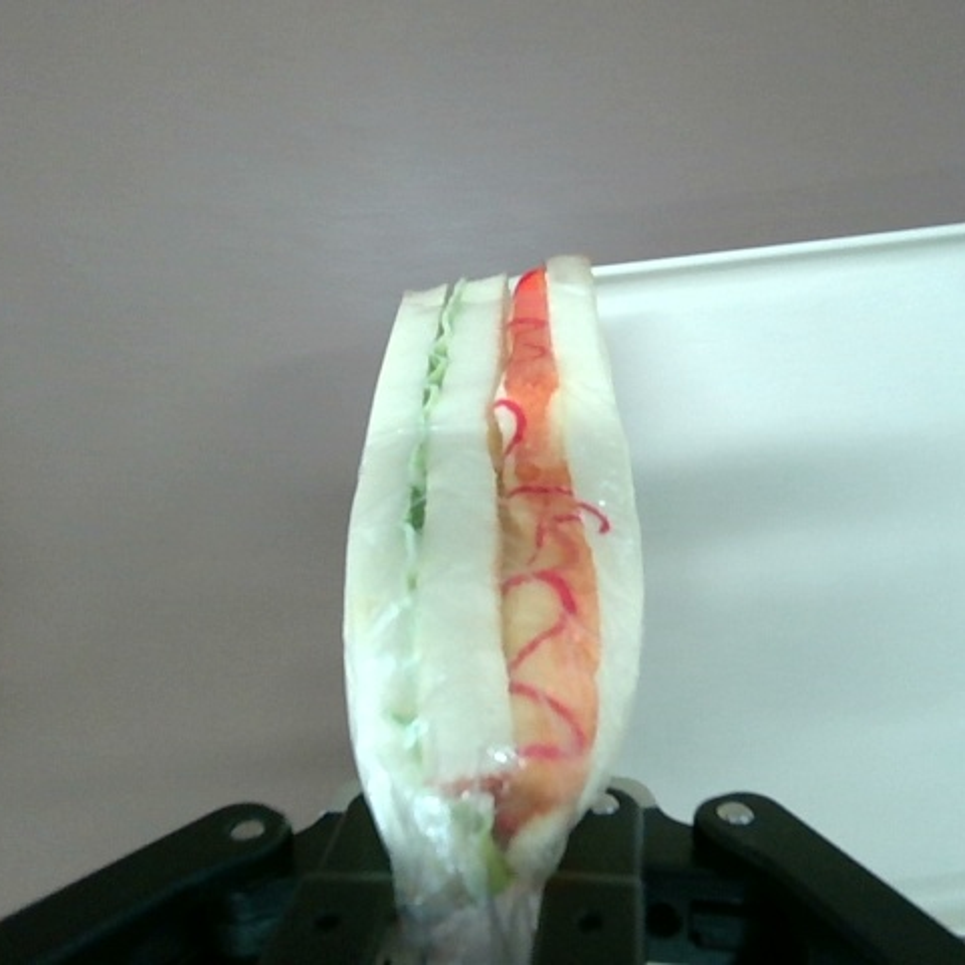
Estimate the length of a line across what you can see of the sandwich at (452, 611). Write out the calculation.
True span ≈ 4.9 cm
Opposite edges: (344, 611), (642, 611)
Apparent span = 642 − 344 = 298 px
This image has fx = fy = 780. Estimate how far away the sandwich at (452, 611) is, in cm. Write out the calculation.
Depth = focal length × true span ÷ apparent span = 780 × 4.9 ÷ 298 = 12.8 cm
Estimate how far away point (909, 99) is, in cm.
25.6
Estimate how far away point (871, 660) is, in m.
0.288
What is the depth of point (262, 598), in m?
0.284
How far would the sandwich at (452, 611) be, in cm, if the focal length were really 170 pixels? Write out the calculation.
Depth = focal length × true span ÷ apparent span = 170 × 4.9 ÷ 298 = 2.8 cm
